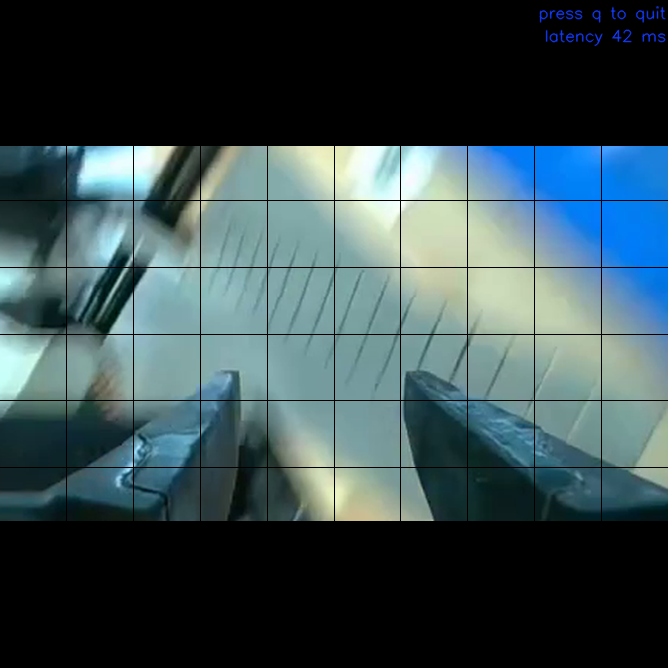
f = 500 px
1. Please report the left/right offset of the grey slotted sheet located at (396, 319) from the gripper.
Right: 3.9 inches
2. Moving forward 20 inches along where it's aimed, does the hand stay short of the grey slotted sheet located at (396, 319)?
No
